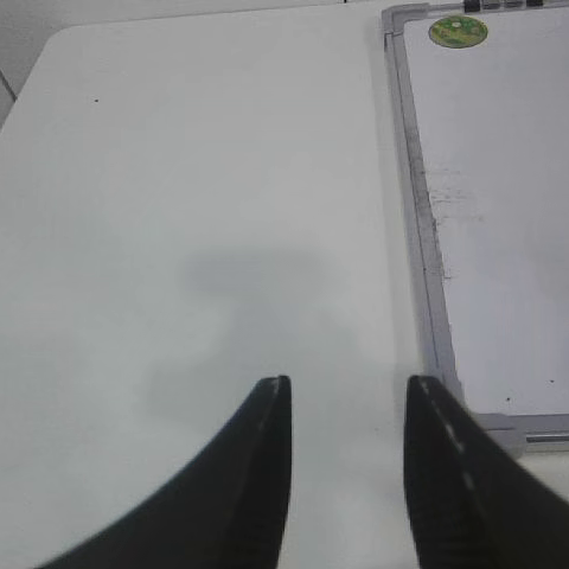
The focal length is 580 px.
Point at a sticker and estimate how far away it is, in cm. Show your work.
Position in the image: (456, 32)
Endpoints: (429, 32), (487, 32)
Size in pixels = 487 - 429 = 58 px
Real size: about 5.4 cm
Depth = focal length * real size / size in pixels = 580 * 5.4 / 58 = 54.0 cm
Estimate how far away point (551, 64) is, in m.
0.514
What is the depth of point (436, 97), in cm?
50.2
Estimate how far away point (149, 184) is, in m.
0.475
